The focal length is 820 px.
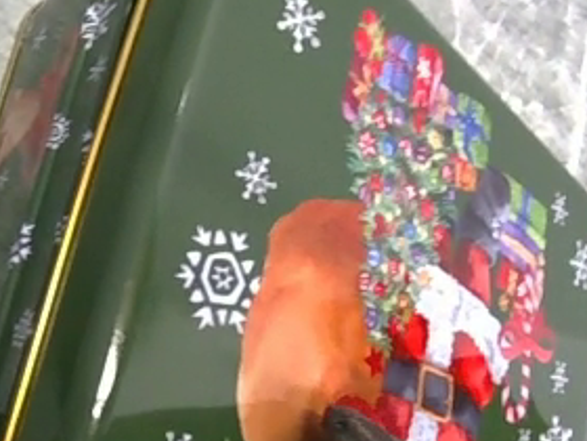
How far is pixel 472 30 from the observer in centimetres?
33.5

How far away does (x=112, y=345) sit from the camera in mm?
122

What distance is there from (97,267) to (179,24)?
0.152 feet

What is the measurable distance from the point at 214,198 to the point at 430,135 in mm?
67

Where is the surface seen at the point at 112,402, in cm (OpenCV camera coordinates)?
(-2.7, 2.7, 12.0)

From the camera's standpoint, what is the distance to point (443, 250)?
0.190 m

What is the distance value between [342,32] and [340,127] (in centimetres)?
1.9

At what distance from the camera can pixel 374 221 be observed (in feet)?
0.562

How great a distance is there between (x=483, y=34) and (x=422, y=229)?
0.177 metres

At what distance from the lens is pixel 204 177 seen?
5.45 inches

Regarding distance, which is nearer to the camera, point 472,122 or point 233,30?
point 233,30

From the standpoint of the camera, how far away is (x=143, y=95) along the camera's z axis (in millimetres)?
140

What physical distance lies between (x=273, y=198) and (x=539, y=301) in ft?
0.328

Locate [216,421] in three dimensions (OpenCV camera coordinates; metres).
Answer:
(-0.013, 0.033, 0.135)

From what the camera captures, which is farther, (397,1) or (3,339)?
(397,1)

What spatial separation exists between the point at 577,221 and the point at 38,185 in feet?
0.509

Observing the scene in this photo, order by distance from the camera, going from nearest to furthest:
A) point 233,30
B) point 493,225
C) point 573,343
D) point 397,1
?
point 233,30
point 397,1
point 493,225
point 573,343

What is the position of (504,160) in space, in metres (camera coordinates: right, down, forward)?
(0.050, -0.014, 0.213)

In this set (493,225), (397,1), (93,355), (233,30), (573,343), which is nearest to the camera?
(93,355)

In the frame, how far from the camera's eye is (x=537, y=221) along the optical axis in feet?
0.731

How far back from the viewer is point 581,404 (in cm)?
23.5

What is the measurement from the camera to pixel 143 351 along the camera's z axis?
0.411ft
